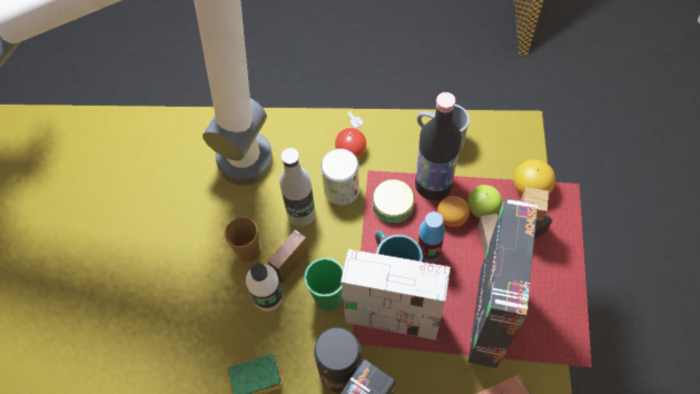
Q1. closer one? the cup at (242, 236) / the box at (394, 294)
Tell me briefly.
A1. the box

Q2. closer one? pixel (475, 327) / pixel (670, 133)
Tell me briefly.
A2. pixel (475, 327)

Q3. closer one? pixel (226, 56) / pixel (396, 248)
Tell me briefly.
A3. pixel (226, 56)

Q4. closer one? pixel (141, 266) / pixel (321, 75)
Tell me briefly.
A4. pixel (141, 266)

Q5. Looking at this photo, what's the depth of the bottle at (296, 190)? Tell me briefly.
A5. 1.35 metres.

Q6. The sponge at (255, 377) is how far from the camera? Answer in a sentence.
A6. Its depth is about 1.31 metres.

Q7. How much distance separates the camera from pixel (373, 327)? Tell me briefly.
A7. Estimated at 1.38 metres.

Q8. What is the distance between the cup at (242, 236) and the bottle at (296, 190), measured point to point? Answer in a sentence.
A8. The distance is about 0.17 metres.

